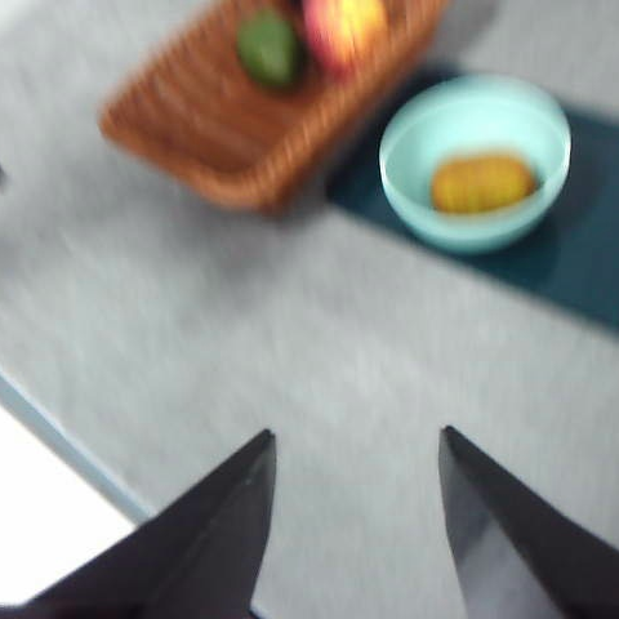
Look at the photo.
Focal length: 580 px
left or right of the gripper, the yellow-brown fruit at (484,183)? Easy: right.
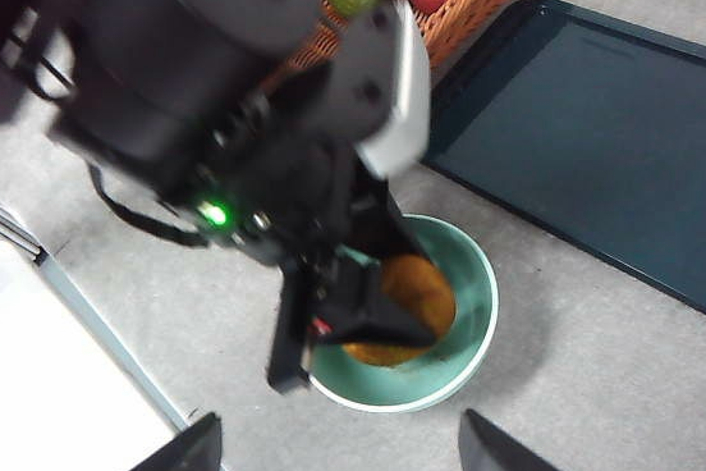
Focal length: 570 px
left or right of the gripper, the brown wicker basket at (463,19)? Easy: right.
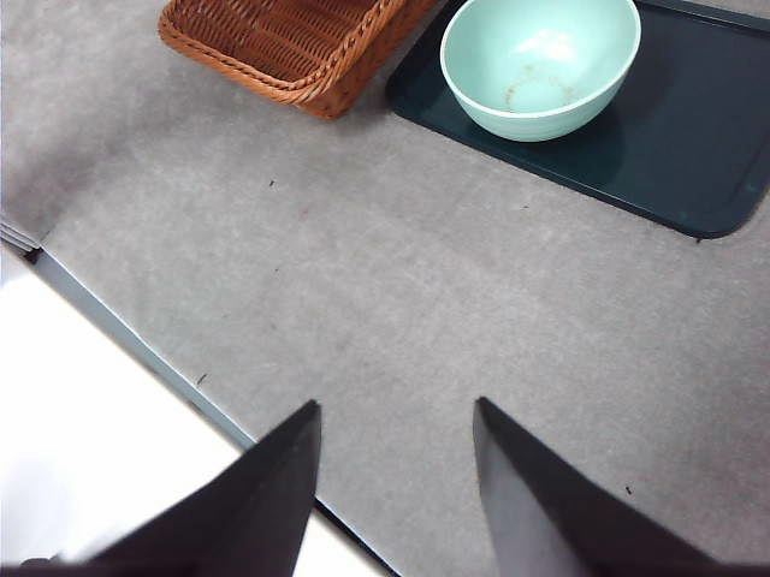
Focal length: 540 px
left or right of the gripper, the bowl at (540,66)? Easy: right.
